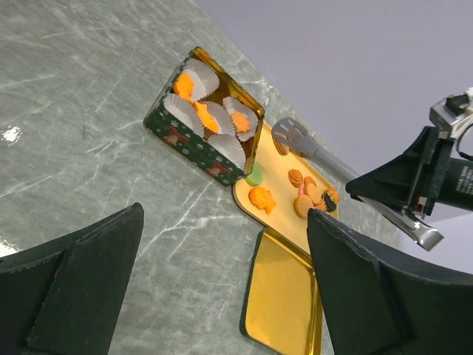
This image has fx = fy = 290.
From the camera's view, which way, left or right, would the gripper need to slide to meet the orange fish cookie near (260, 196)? right
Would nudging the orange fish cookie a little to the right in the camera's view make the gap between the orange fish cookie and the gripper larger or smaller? larger
